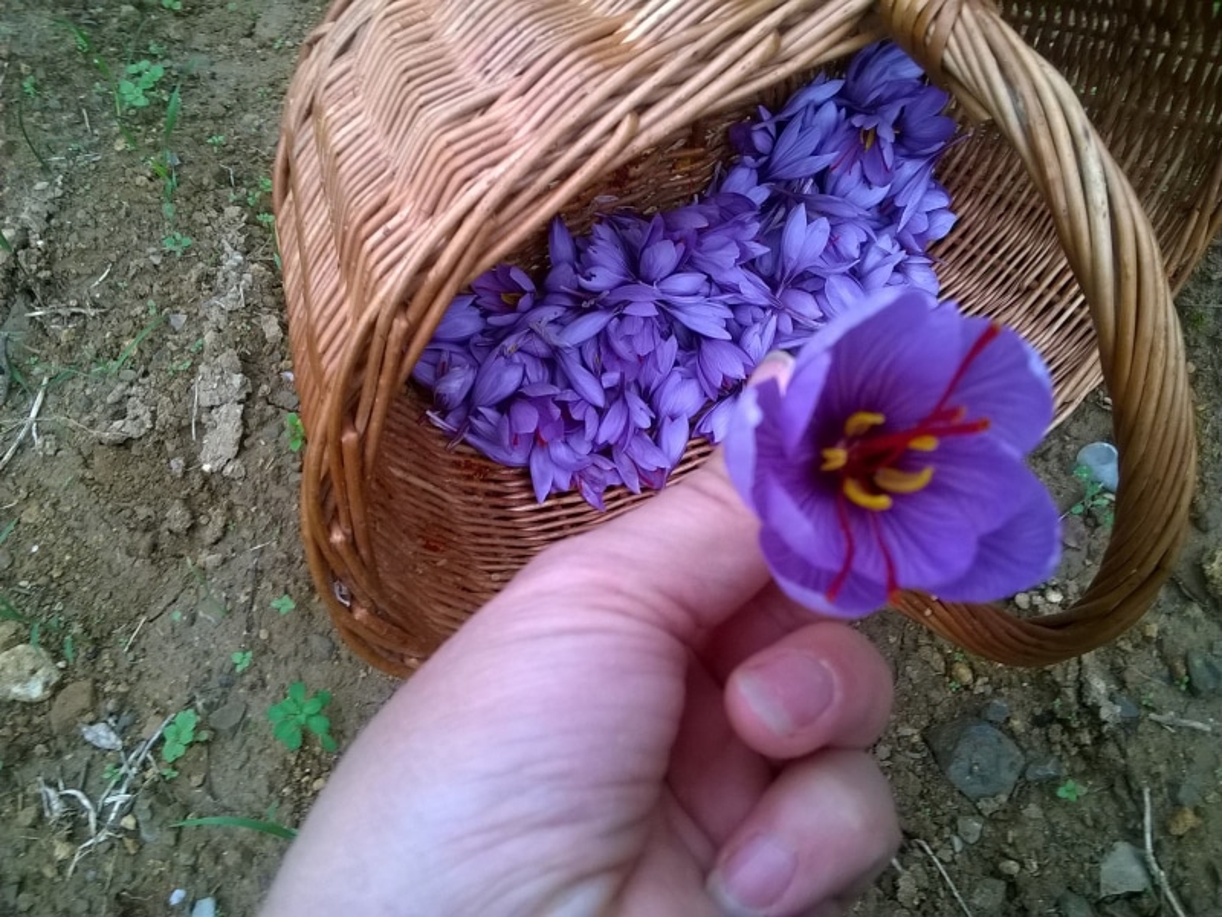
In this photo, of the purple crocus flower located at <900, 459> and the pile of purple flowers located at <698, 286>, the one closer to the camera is the purple crocus flower.
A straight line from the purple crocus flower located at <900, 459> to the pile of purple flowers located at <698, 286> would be 221mm long.
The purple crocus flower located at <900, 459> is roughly 58mm across.
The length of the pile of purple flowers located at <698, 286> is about 215mm.
